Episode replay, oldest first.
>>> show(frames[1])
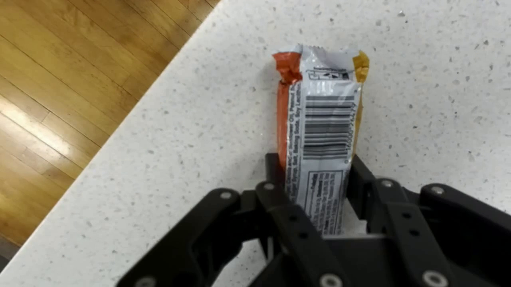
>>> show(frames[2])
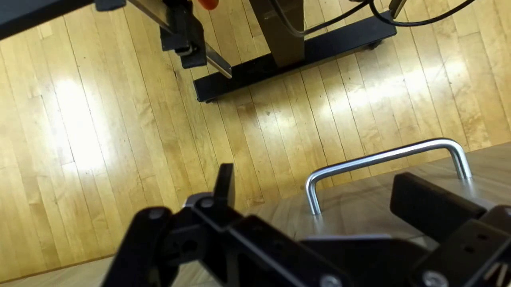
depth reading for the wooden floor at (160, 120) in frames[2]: 1014 mm.
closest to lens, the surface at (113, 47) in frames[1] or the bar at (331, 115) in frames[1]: The bar at (331, 115) in frames[1].
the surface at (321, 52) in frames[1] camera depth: 140 mm.
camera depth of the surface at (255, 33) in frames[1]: 155 mm.
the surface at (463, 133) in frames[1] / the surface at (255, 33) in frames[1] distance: 139 mm.
